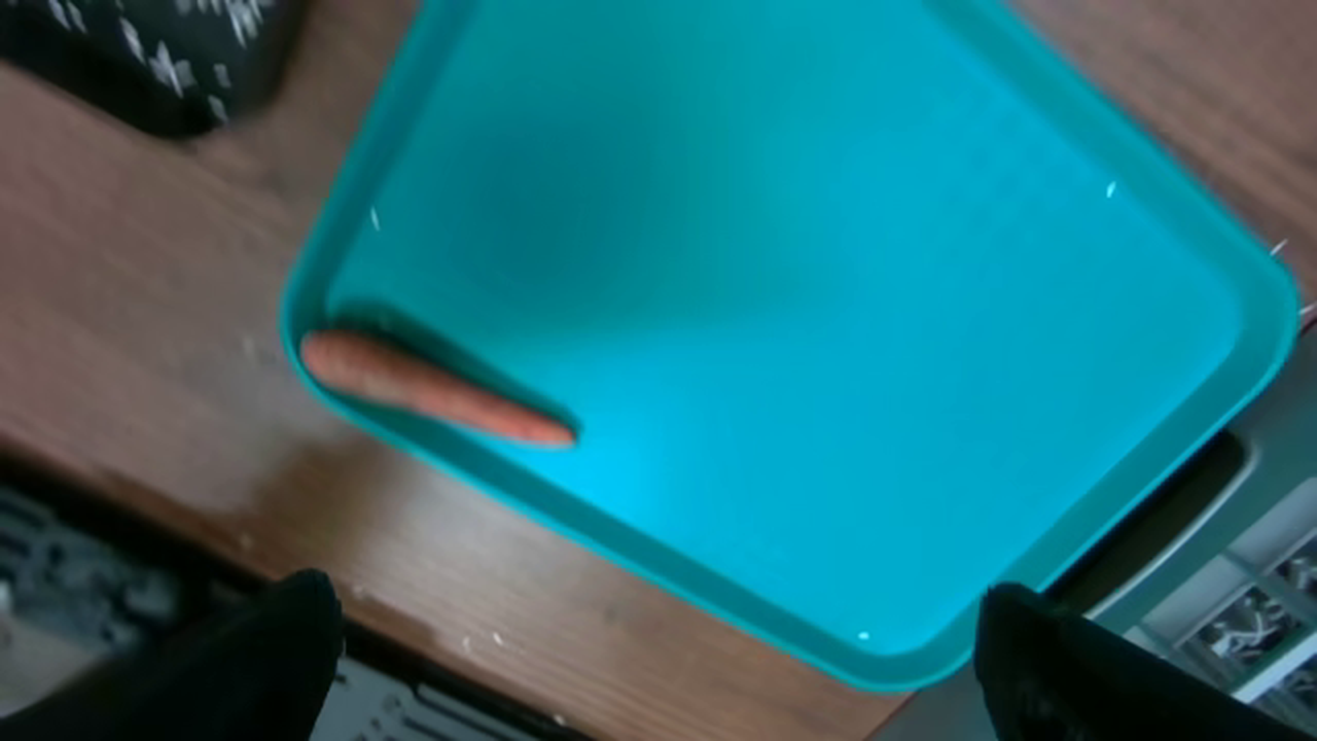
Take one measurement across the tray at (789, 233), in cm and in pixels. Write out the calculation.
Real size ≈ 41.8 cm
Edges: (395, 64), (1166, 474)
Size in pixels = √((1166 - 395)² + (474 - 64)²) = 873 px
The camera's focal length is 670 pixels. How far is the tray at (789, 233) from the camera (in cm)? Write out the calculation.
Depth = focal length · real size / size in pixels = 670 · 41.8 / 873 = 32.1 cm
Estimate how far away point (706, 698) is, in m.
0.413
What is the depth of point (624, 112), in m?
0.279
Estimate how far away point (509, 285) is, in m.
0.306
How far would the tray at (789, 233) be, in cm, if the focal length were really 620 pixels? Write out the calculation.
Depth = focal length · real size / size in pixels = 620 · 41.8 / 873 = 29.7 cm
